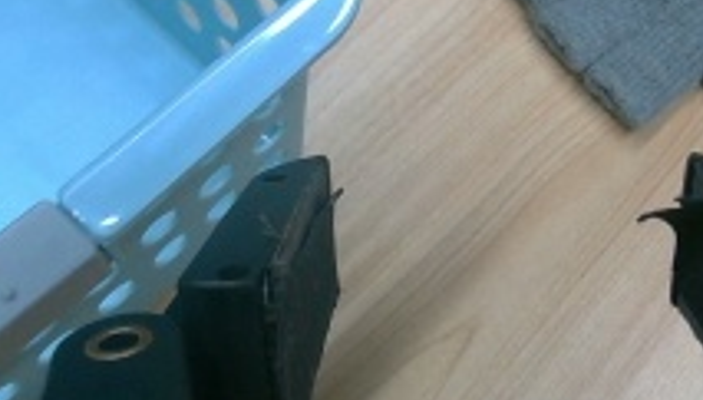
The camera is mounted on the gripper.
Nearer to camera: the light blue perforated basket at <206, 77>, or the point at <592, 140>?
The light blue perforated basket at <206, 77>.
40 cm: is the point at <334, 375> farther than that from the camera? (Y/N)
N.
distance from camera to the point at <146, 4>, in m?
0.209 m.
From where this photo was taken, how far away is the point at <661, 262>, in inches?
7.7 in.
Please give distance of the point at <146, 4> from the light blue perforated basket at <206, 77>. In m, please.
0.105 m.
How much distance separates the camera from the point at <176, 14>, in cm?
19.9 cm.
